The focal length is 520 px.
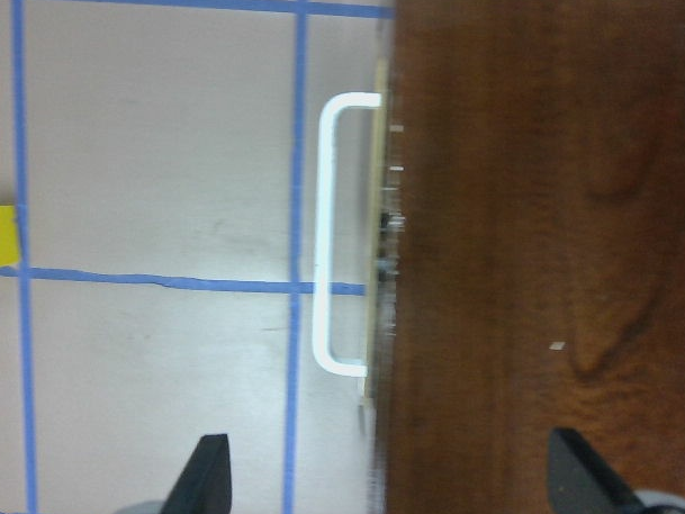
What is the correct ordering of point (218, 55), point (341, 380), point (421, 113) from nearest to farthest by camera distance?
1. point (421, 113)
2. point (218, 55)
3. point (341, 380)

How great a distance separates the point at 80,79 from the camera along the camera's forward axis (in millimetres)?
447

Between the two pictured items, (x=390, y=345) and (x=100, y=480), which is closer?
(x=390, y=345)

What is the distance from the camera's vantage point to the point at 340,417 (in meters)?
0.485

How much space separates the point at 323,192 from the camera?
0.459 meters

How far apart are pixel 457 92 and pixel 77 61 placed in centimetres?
35.7

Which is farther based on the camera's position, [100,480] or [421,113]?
[100,480]

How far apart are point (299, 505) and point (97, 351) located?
0.238 metres

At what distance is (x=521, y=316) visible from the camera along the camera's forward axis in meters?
0.256

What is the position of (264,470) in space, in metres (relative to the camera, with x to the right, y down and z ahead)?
(-0.073, 0.202, 0.492)

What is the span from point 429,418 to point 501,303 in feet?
0.224

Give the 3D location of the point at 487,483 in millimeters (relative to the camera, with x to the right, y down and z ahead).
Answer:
(74, 116, 267)

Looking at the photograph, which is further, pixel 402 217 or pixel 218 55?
pixel 218 55

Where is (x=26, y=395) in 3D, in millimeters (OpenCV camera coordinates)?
(-292, 128, 482)

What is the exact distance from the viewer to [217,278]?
46.9 centimetres

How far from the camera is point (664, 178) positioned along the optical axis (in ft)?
0.817

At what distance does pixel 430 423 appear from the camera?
0.263 meters

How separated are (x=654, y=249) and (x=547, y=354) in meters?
0.073

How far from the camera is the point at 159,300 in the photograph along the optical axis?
0.471 m

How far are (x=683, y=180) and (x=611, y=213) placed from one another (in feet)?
0.124

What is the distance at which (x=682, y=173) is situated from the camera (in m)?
0.249

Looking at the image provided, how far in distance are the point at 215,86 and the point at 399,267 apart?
28.3cm

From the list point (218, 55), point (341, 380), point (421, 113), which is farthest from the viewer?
point (341, 380)
